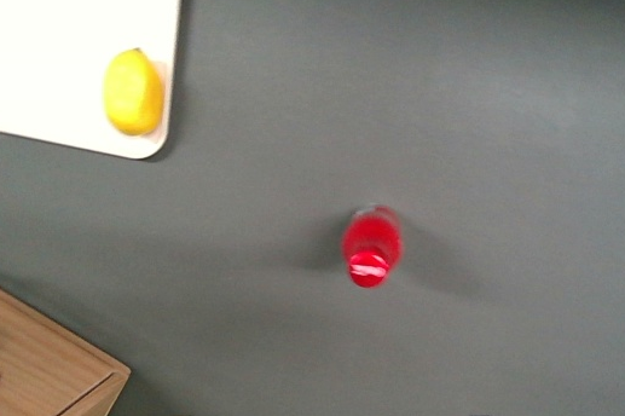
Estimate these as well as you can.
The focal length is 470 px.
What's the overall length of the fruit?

Maybe 7.9 cm.

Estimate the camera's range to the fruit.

The fruit sits about 44.5 cm away.

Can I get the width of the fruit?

The fruit: about 5.5 cm.

